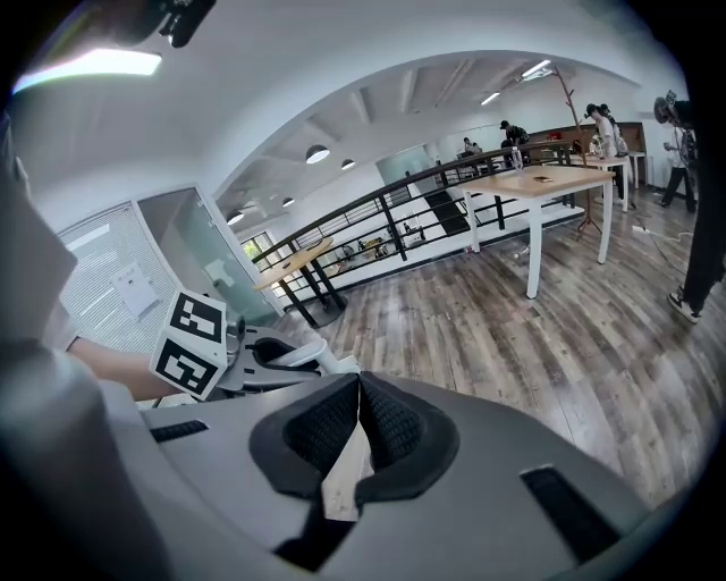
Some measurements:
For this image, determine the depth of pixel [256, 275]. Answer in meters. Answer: 2.374 meters
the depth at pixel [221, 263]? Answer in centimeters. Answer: 219.1 centimeters
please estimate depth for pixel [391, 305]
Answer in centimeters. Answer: 160.4 centimeters
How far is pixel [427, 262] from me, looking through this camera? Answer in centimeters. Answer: 192.5 centimeters
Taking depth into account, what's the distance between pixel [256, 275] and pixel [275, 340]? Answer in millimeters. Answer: 2606 millimeters
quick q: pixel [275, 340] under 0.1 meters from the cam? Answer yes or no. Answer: no
